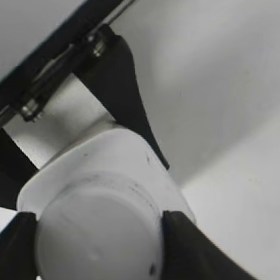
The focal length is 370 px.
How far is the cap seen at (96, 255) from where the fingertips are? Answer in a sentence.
I estimate 2cm.

